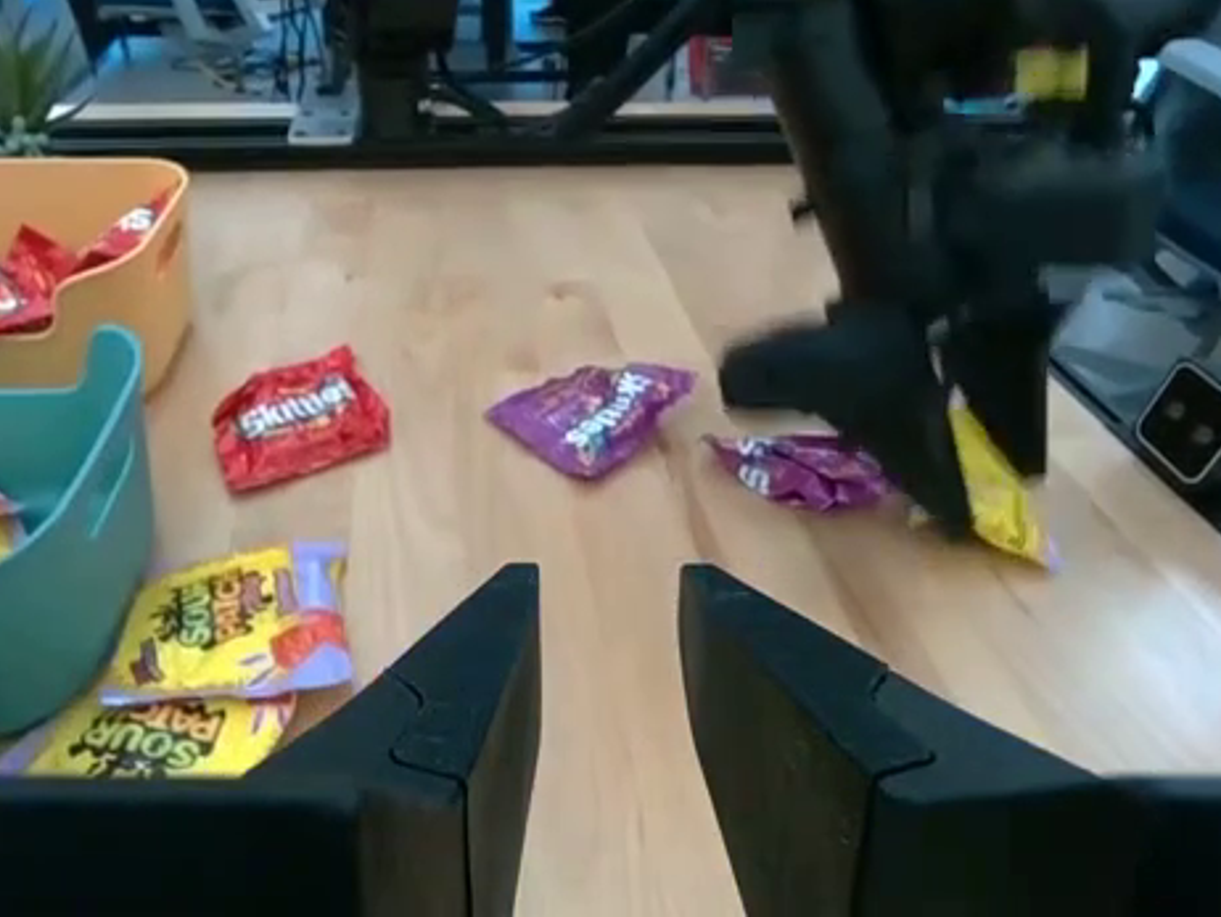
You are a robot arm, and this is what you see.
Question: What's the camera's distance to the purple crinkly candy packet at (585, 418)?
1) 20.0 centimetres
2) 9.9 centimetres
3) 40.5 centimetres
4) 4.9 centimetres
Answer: 3) 40.5 centimetres

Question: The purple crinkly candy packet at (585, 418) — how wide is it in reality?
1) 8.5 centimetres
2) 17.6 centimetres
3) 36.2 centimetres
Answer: 1) 8.5 centimetres

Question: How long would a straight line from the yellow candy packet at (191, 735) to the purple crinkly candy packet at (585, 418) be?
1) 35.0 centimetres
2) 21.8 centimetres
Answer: 2) 21.8 centimetres

